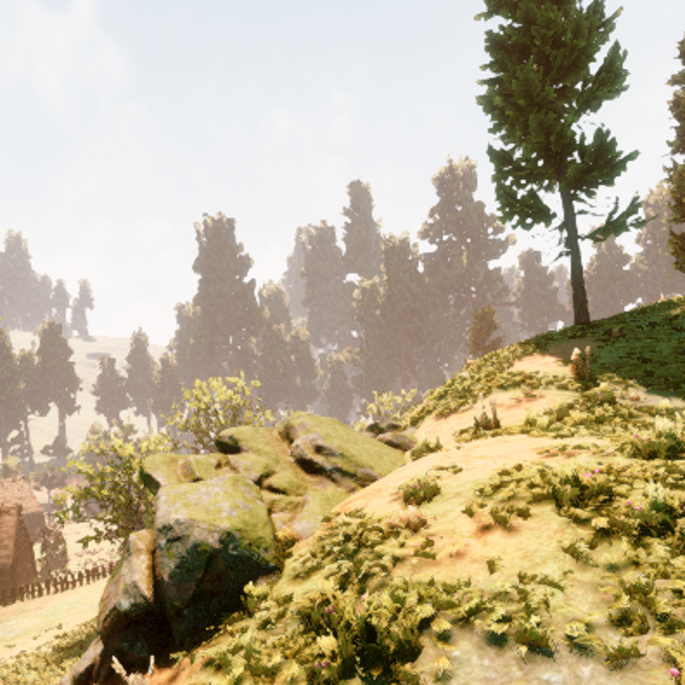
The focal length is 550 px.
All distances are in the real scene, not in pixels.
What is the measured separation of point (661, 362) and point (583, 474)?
10.5 meters

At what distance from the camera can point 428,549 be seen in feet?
18.4

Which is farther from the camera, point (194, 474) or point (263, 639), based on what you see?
point (194, 474)

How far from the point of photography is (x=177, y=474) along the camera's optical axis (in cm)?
865

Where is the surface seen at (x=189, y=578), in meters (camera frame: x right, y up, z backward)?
(-1.84, -2.84, -6.14)

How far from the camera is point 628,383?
14075 millimetres

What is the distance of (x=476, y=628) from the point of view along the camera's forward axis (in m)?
4.41

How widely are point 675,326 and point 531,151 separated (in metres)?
7.23

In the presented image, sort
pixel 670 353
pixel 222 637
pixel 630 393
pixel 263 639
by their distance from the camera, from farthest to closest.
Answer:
pixel 670 353
pixel 630 393
pixel 222 637
pixel 263 639

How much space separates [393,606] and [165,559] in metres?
3.03

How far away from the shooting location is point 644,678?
11.9 feet

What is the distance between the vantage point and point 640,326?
17.6 m

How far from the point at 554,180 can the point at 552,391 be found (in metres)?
11.7

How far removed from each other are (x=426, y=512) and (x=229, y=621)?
8.73 ft

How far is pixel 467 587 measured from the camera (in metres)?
4.92

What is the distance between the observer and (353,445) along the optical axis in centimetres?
1121

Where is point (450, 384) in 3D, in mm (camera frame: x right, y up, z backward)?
(3257, -1451, -17307)

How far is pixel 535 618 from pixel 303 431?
7147 mm

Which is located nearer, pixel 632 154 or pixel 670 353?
pixel 670 353

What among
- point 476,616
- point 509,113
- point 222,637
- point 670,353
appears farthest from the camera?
point 509,113

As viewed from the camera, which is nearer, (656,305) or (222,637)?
(222,637)

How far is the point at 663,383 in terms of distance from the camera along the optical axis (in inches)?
546

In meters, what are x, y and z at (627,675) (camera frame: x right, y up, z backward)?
(1.97, -2.32, -3.68)
